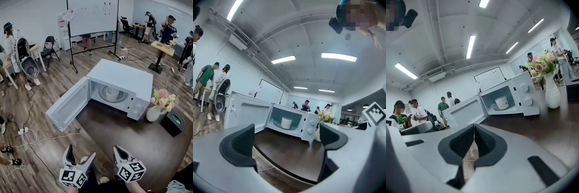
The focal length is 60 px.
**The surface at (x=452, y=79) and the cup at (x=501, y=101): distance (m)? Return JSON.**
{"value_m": 3.54}

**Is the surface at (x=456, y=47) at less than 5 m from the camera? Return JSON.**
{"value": true}

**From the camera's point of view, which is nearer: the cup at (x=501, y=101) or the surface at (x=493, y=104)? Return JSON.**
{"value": "cup at (x=501, y=101)"}

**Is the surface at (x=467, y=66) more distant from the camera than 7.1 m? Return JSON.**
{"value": false}

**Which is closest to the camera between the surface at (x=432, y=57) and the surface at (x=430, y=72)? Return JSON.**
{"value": "surface at (x=432, y=57)"}

